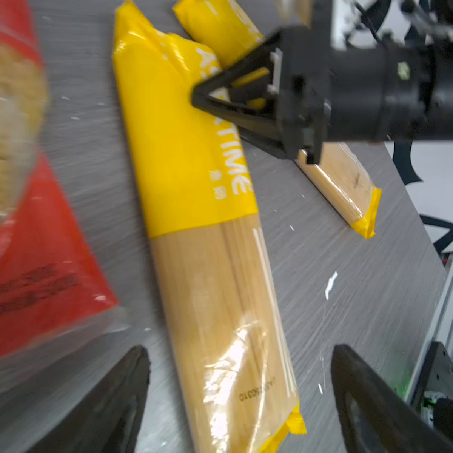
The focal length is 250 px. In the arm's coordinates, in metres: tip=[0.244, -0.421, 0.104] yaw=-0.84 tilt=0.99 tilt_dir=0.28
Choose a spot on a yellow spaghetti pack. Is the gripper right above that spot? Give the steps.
Yellow spaghetti pack: at (215, 21)
Spot straight below the gripper: (161, 347)
Error right in the image ~ 0.009 m
Error up in the image ~ 0.253 m
Image right, in the arm's axes = (cos(yaw), sin(yaw)) = (cos(-0.84), sin(-0.84)) = (0.667, -0.745)
Image up, in the arm's axes = (-sin(yaw), cos(yaw)) = (0.745, 0.667)
Move = error right * image right + error up * image up = 0.009 * (0.667, -0.745) + 0.253 * (0.745, 0.667) = (0.194, 0.162) m
New position = tip + move = (0.244, -0.421) + (0.194, 0.162) = (0.438, -0.259) m
Length of the move = sqrt(0.194**2 + 0.162**2) = 0.253 m
Lined up (within 0.02 m)? 0.253 >= 0.02, so no
